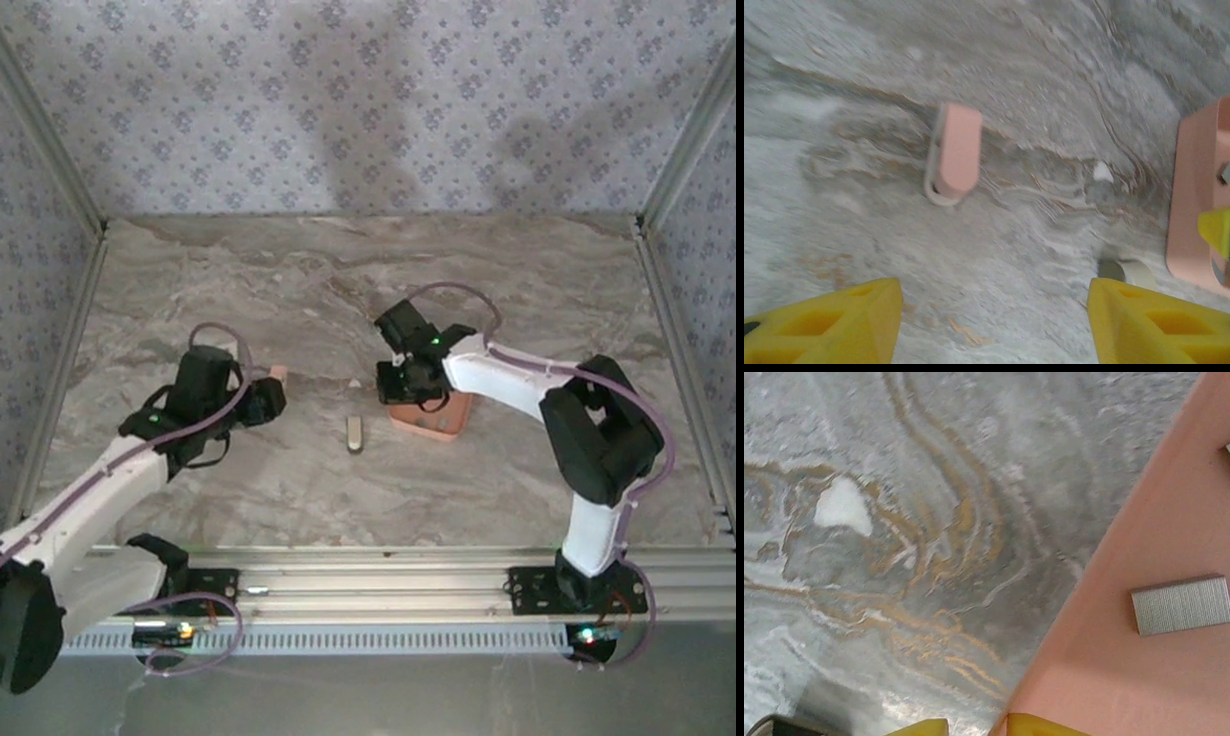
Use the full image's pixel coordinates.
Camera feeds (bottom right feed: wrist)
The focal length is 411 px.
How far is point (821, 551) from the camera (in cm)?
13.9
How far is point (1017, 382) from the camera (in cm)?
11.6
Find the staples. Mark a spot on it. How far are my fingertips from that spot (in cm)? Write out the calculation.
Where the fingertips would meet: at (977, 735), depth ≈ 9.3 cm
Staples: at (1182, 606), depth ≈ 11.0 cm
Forward = object depth - fingertip depth = 11.0 - 9.3 = 1.7 cm
Right of the fingertips ≈ 5.5 cm
Down from the fingertips ≈ -2.8 cm
Straight-line distance = √(forward² + right² + down²) = √(1.7² + 5.5² + (-2.8)²) = 6.4 cm
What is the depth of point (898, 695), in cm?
13.9
